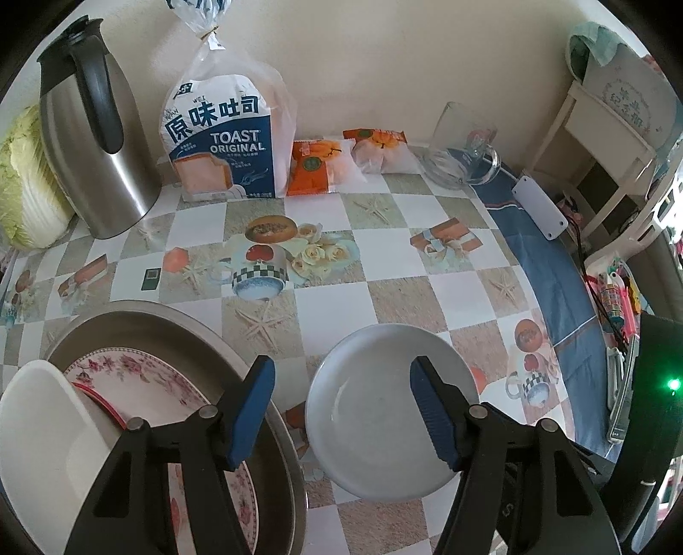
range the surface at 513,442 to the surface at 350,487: 0.100 metres
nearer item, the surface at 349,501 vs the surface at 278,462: The surface at 278,462
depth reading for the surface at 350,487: 0.118 metres
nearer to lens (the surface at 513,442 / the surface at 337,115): The surface at 513,442
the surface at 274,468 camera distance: 0.118 metres
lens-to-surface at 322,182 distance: 0.274 metres
